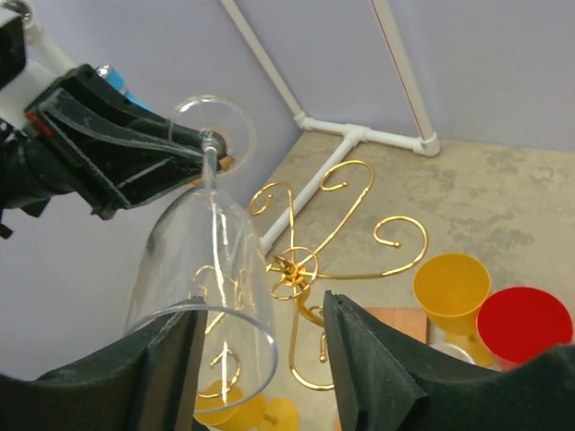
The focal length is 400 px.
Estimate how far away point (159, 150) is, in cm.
29.1
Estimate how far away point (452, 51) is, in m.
0.64
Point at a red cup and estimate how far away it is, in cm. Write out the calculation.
Location: (523, 322)
Endpoints: (483, 340), (562, 304)
Size in pixels = sqrt((562 - 483)**2 + (340 - 304)**2) = 87 px
Actual size ~ 8.2 cm
Distance = focal length * actual size / size in pixels = 400 * 8.2 / 87 = 37.7 cm
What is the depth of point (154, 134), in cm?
30.0
